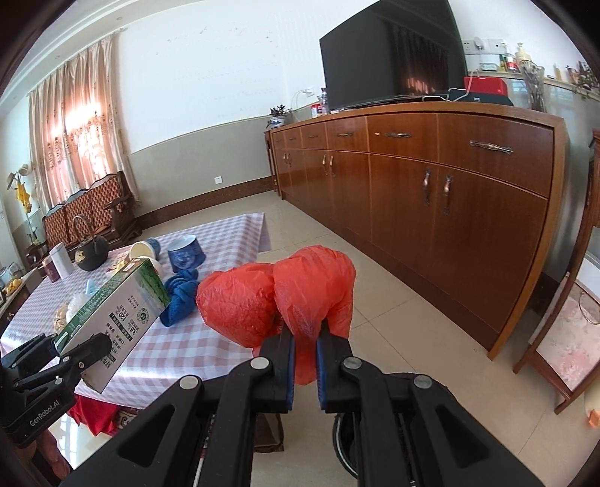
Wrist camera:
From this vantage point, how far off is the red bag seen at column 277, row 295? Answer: 0.111 meters
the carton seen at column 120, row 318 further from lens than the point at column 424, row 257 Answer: No
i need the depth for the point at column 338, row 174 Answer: 1.226 meters
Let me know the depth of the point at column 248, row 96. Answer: 2.225 meters
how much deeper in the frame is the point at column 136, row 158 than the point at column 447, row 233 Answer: 1.366 meters
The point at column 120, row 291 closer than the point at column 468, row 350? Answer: Yes
